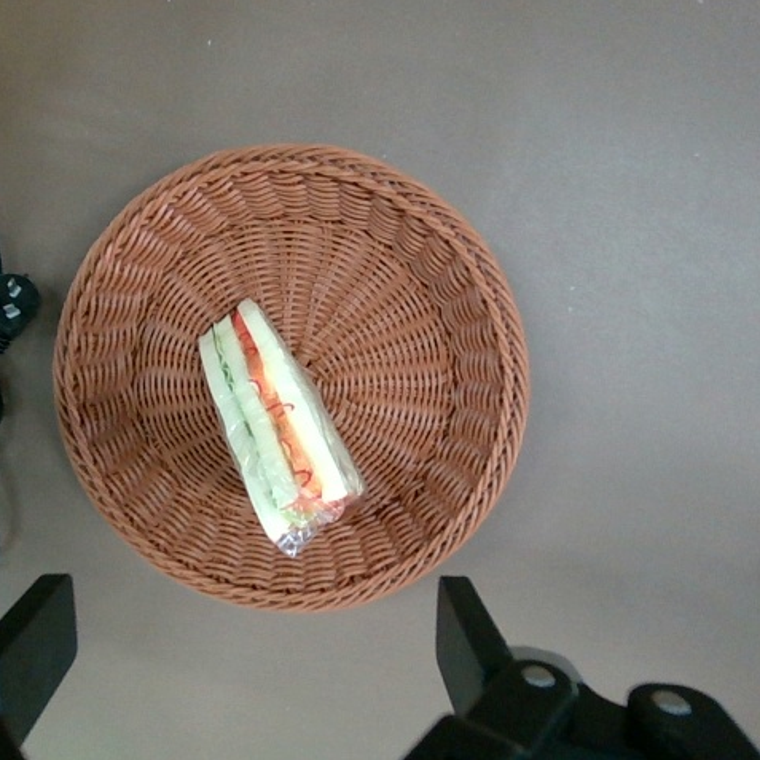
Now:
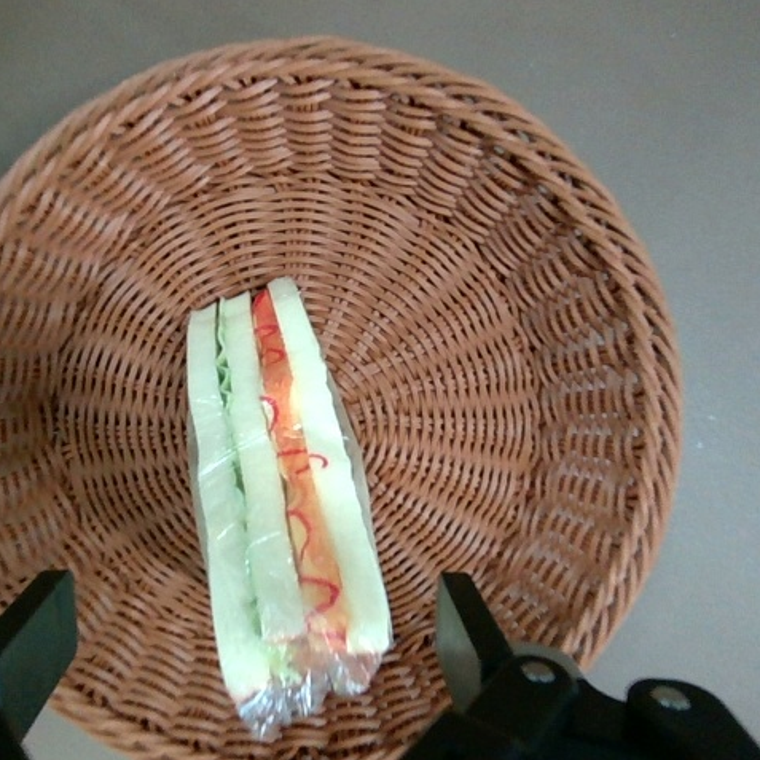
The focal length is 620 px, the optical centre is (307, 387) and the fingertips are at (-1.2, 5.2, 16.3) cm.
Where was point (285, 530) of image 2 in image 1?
[279, 450]
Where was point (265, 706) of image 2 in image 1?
[291, 541]
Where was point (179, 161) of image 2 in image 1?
[159, 249]
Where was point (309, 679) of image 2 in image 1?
[308, 521]
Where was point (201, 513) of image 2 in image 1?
[234, 454]
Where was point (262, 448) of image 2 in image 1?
[257, 409]
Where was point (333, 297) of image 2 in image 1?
[282, 298]
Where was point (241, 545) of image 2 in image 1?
[257, 465]
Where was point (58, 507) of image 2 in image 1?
[163, 479]
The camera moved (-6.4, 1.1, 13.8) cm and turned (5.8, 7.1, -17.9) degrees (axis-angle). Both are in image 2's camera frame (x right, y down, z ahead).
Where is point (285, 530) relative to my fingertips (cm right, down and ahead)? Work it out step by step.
Match in image 1: (279, 450)
Lens distortion: small
With the camera's turn undone = (279, 450) rotated by (-5.8, -7.1, 17.9) degrees = (173, 491)
Parallax in x = 173 - 285 = -112 px
Pixels from centre = 173 - 307 = -134 px
Depth = (focal length * move right - pixels from centre * move ahead) / parallax = (620 * (-6.4) - (-134) * 13.8) / (-112) = (-3968 - (-1849.2)) / (-112) = -2118.8 / (-112) = 18.9 cm
Right of the camera = (x - centre x) * depth / focal length = (285 - 307) * 18.9 / 620 = -0.7 cm
Down from the camera = (y - centre y) * depth / focal length = (530 - 387) * 18.9 / 620 = 4.4 cm
From the fingertips = (right, down, depth) - fingertips = (-0.7, 4.4, 18.9) - (-1.2, 5.2, 16.3) = (0.5, -0.8, 2.6) cm
Between the fingers? no
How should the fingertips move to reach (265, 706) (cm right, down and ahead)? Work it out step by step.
Match in image 1: (291, 541)
Lens distortion: small
With the camera's turn undone = (291, 541) rotated by (-5.8, -7.1, 17.9) degrees = (154, 586)
Parallax in y = 586 - 706 = -120 px
Pixels from centre = 586 - 387 = 199 px
Depth = (focal length * move down - pixels from centre * move ahead) / parallax = (620 * 1.1 - 199 * 13.8) / (-120) = (682 - 2746.2) / (-120) = -2064.2 / (-120) = 17.2 cm
Right of the camera = (x - centre x) * depth / focal length = (265 - 307) * 17.2 / 620 = -1.2 cm
Down from the camera = (y - centre y) * depth / focal length = (706 - 387) * 17.2 / 620 = 8.8 cm
From the fingertips = (right, down, depth) - fingertips = (-1.2, 8.8, 17.2) - (-1.2, 5.2, 16.3) = (0.0, 3.6, 0.9) cm
Between the fingers? no
